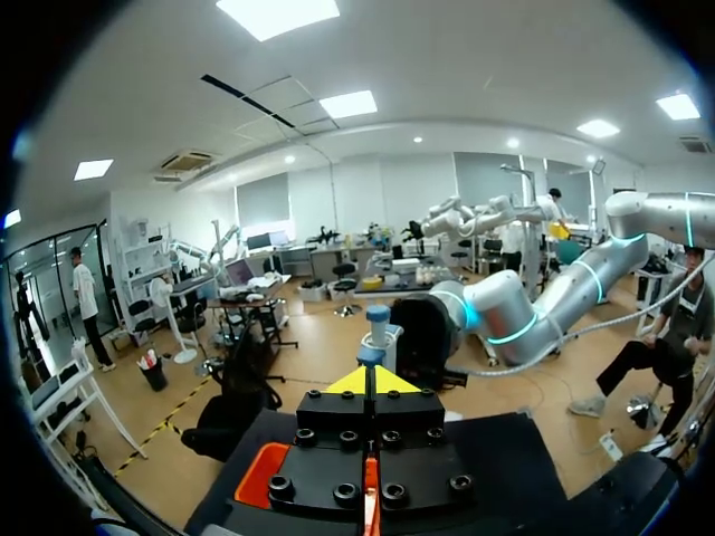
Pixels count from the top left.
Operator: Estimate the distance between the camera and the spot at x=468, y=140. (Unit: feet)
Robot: It's about 11.2 ft away.
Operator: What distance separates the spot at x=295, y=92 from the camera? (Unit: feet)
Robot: That's 5.8 ft.
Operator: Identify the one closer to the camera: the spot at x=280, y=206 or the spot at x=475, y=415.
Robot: It looks like the spot at x=475, y=415 is nearer.
